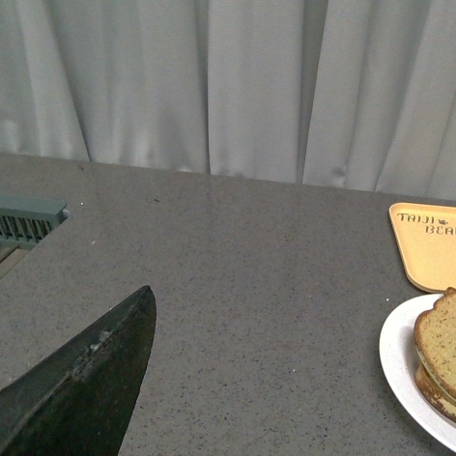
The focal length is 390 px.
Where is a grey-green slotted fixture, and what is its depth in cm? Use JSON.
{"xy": [14, 218], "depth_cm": 64.5}
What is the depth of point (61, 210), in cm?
63.6
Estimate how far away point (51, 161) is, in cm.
78.9
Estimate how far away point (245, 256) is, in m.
0.56
